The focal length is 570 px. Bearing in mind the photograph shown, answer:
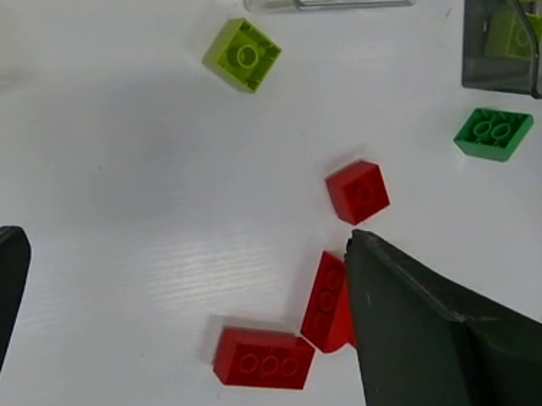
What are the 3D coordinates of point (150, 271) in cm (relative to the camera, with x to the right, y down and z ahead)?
(-7.6, 4.4, 35.2)

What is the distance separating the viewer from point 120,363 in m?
0.36

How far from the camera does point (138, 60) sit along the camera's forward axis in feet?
1.04

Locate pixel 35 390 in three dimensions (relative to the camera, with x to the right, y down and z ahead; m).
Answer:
(-0.144, 0.116, 0.334)

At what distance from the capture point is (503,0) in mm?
394

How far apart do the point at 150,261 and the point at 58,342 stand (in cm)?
7.4

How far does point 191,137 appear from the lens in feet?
1.13

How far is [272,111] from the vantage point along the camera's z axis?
36.5 centimetres

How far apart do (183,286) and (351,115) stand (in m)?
0.16

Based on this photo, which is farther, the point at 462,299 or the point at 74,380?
the point at 74,380

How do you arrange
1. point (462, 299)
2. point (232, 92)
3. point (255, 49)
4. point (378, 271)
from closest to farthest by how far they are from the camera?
point (462, 299)
point (378, 271)
point (255, 49)
point (232, 92)

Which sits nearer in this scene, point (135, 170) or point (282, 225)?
point (135, 170)

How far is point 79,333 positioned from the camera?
33.9 cm

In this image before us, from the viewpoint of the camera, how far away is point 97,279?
336mm

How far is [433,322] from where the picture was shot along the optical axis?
0.09m

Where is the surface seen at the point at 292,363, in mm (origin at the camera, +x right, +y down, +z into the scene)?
(14, 110, 395)

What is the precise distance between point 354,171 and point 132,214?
0.499 ft

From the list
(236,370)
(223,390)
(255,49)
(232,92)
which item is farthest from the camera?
(223,390)

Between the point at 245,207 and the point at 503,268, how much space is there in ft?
0.84

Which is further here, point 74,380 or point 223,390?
point 223,390

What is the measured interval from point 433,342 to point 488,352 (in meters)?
0.02

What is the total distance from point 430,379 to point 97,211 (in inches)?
10.48

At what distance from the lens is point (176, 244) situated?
1.165 ft
